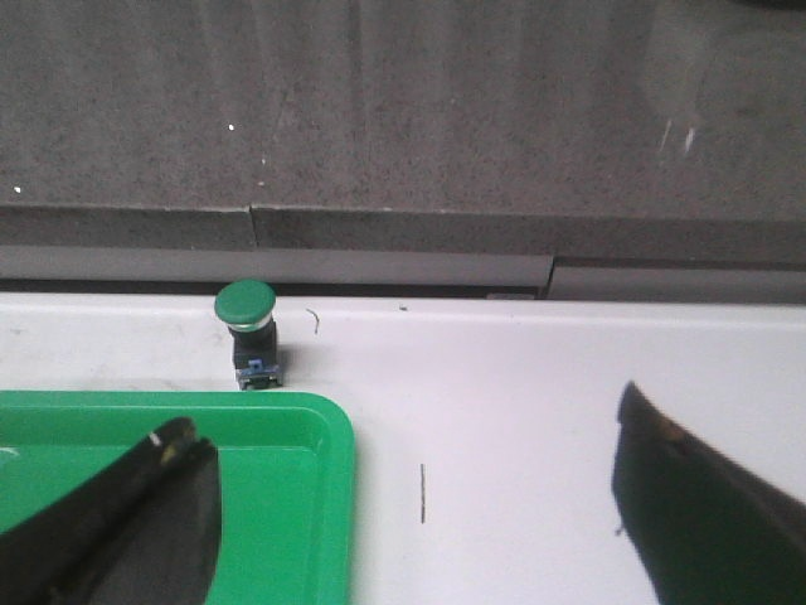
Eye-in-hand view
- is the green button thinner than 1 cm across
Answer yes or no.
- No.
